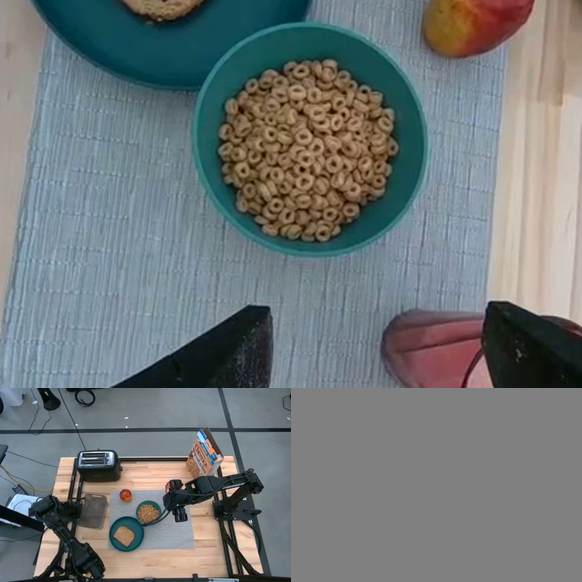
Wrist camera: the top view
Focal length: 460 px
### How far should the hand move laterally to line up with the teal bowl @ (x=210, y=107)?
About 93 millimeters to the left, I think.

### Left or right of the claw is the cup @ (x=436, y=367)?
That's right.

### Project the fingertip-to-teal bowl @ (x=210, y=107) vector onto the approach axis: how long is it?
210 millimeters in the pointing direction.

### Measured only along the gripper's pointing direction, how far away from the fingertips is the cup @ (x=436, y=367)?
Still 107 millimeters.

